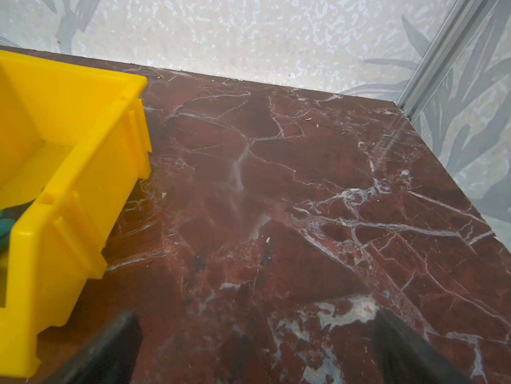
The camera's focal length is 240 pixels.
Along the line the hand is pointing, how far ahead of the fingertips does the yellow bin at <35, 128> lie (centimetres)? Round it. 15 centimetres
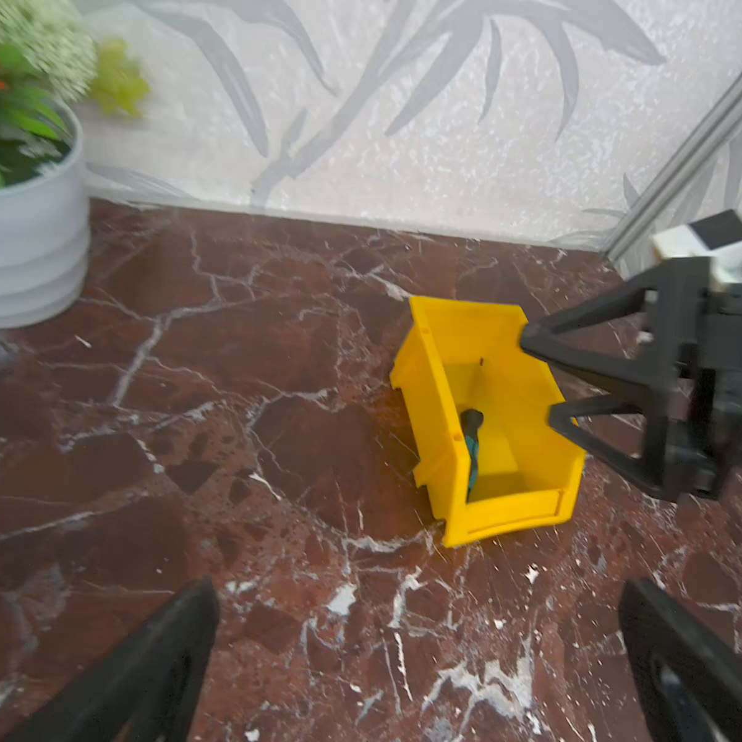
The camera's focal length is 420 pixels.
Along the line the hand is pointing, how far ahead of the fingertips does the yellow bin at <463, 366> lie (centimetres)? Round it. 32 centimetres
